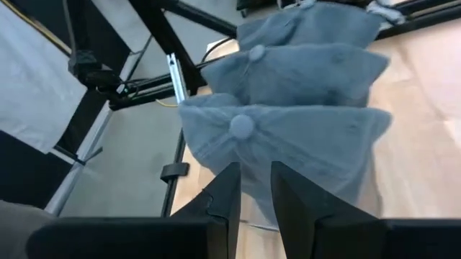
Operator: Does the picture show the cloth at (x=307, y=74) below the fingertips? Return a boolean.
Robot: False
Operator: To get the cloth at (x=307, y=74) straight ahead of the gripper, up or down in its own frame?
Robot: Up
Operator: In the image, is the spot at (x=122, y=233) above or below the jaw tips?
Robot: Below
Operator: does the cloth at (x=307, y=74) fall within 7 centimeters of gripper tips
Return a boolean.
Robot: False
